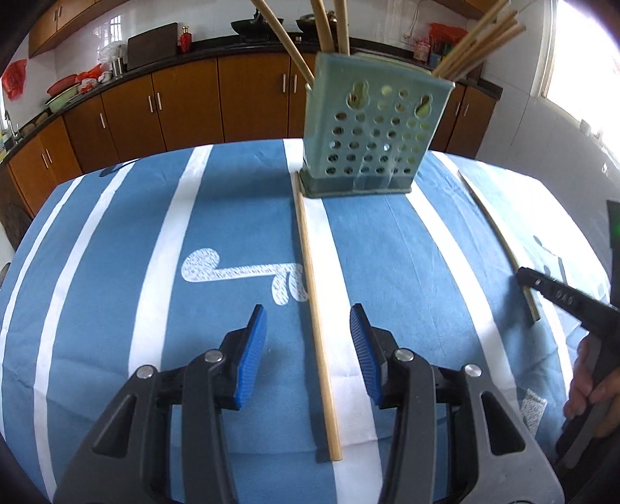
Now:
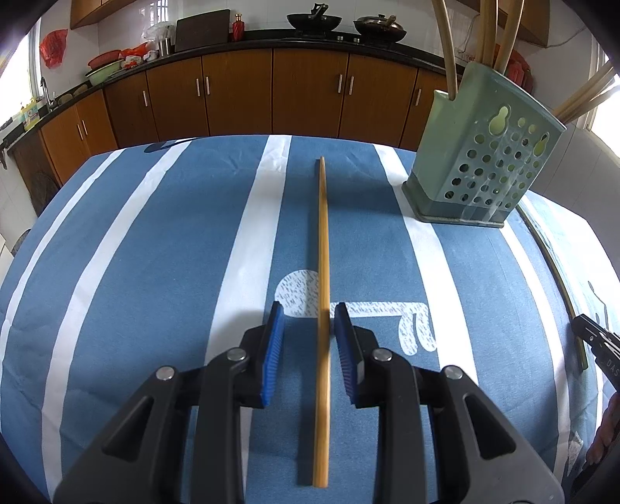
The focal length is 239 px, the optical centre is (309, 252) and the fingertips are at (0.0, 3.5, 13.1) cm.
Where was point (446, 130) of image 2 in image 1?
[313, 114]
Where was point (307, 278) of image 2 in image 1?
[204, 254]
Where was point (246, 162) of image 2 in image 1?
[173, 174]
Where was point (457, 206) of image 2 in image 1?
[344, 180]
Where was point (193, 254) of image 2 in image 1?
[133, 250]
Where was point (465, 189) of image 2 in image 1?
[346, 162]
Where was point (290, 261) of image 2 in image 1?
[194, 243]
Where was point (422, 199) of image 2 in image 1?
[308, 178]
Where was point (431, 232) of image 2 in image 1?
[319, 206]
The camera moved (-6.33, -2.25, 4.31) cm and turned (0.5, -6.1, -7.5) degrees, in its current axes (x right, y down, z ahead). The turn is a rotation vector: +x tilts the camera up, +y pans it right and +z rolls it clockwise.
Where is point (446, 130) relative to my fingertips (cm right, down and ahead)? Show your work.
In image 1: (313, 114)
Lens distortion: too large to triangulate
Depth by eye ≈ 13.8 cm
Right of the camera ≈ 10.2 cm
Down from the camera ≈ -9.1 cm
From the fingertips = (right, down, depth) - fingertips = (10.2, -9.1, 13.8) - (0.0, 3.5, 13.1) = (10.2, -12.6, 0.7) cm
Between the fingers? no
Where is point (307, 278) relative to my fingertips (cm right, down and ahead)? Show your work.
In image 1: (204, 254)
Lens distortion: too large to triangulate
Depth by eye ≈ 14.5 cm
Right of the camera = (x - centre x) · depth / focal length = (307 - 309) · 14.5 / 239 = -0.1 cm
Down from the camera = (y - centre y) · depth / focal length = (278 - 252) · 14.5 / 239 = 1.6 cm
From the fingertips = (right, down, depth) - fingertips = (-0.1, 1.6, 14.5) - (0.0, 3.5, 13.1) = (-0.1, -1.9, 1.4) cm
Between the fingers? no
